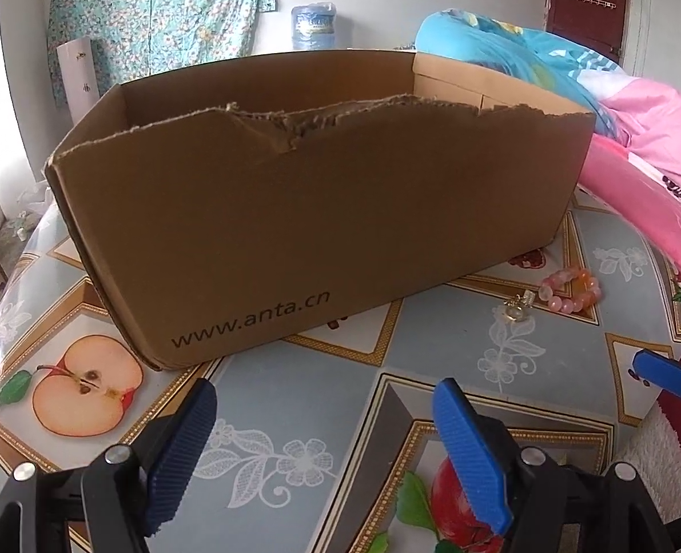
Prompt: Tell which is farther away: the surface at column 148, row 470 or the surface at column 138, row 256.
1: the surface at column 138, row 256
2: the surface at column 148, row 470
Response: 1

Prompt: Checking: how far is the surface at column 281, row 191 from my camera right now?
1: 11.7 centimetres
2: 20.0 centimetres
Response: 1

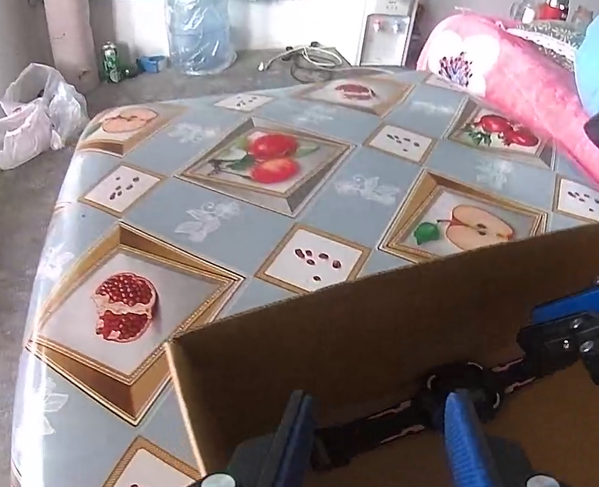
Prompt: Tell which is farther away: the surface at column 51, row 375 or the surface at column 111, row 15.
1: the surface at column 51, row 375
2: the surface at column 111, row 15
Response: 2

Prompt: Checking: how far is the surface at column 347, row 128 from my camera right now?
1: 47.9 centimetres
2: 31.1 centimetres
Response: 1

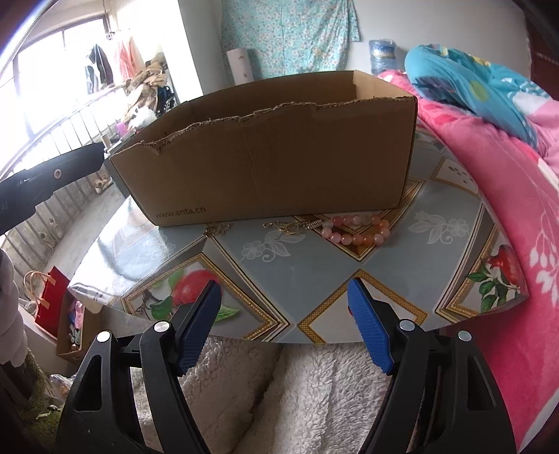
Prompt: Tell which is farther away: the surface at column 185, row 158 or the surface at column 334, row 58.
1: the surface at column 185, row 158
2: the surface at column 334, row 58
Response: 2

Prompt: Checking: how far is the surface at column 227, row 140 from my camera right now?
1: 28.0 centimetres
2: 13.9 centimetres
Response: 2

